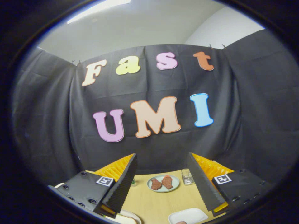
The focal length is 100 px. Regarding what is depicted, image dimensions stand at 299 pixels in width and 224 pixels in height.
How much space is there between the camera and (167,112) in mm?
795

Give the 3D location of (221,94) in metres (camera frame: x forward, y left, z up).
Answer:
(0.764, -0.658, 0.199)

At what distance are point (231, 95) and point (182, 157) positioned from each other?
0.806 meters

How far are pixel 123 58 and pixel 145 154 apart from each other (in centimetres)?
105.4

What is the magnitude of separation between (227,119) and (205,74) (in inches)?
21.19

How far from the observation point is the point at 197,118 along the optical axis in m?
0.775

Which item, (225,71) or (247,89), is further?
(225,71)

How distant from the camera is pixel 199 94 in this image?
2.603 ft

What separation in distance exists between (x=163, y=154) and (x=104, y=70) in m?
1.071

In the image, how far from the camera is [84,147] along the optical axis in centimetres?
80.0

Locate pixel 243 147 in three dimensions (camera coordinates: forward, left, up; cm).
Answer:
(63.9, -94.0, -41.3)

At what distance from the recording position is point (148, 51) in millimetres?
876

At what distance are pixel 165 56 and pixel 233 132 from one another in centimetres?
107.3

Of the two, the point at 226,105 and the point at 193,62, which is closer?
the point at 226,105

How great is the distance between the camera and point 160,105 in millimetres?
804

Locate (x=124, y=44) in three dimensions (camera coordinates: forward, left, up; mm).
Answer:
(1331, 474, 1314)

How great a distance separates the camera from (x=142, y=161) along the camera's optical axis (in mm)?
761

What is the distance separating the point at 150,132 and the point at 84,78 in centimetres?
96.3

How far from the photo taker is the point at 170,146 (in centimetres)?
76.2

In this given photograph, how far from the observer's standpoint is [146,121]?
800 mm
